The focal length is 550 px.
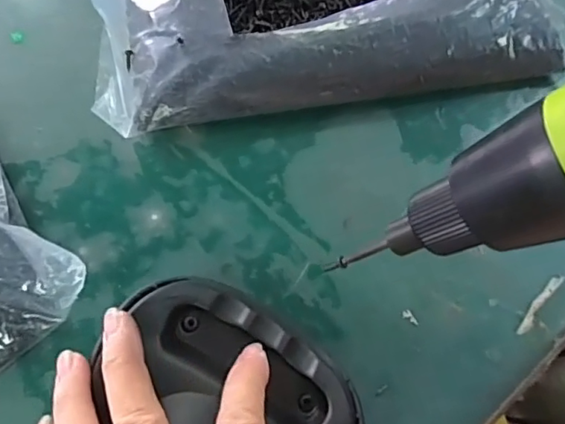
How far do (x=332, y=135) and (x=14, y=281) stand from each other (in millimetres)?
201

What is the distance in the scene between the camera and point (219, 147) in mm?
338

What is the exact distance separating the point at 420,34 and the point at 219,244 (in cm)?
18.0

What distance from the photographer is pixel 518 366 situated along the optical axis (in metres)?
0.305

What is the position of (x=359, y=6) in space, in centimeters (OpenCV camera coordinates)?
(4.9, -13.3, 34.8)

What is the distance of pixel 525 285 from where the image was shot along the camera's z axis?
0.319m

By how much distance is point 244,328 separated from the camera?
25.5 cm

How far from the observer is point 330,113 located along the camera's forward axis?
354 mm

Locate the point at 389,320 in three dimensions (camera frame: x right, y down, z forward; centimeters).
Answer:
(5.8, 5.8, 30.9)

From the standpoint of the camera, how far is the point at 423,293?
315 mm

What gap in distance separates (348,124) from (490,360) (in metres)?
0.157

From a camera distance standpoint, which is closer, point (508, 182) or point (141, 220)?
point (508, 182)

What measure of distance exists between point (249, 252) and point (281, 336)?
71mm

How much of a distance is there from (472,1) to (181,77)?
0.193 metres

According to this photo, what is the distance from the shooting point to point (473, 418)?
0.969ft

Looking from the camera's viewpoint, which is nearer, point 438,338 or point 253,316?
point 253,316

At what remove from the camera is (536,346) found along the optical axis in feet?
1.012

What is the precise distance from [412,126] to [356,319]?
0.127 meters

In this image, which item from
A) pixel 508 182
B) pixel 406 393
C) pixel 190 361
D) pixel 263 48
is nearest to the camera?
pixel 508 182

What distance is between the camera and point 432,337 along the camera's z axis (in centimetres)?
30.8

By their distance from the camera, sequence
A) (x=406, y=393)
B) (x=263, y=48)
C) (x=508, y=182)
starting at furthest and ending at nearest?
(x=263, y=48) → (x=406, y=393) → (x=508, y=182)

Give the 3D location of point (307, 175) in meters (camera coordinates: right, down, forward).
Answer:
(0.015, -0.023, 0.336)
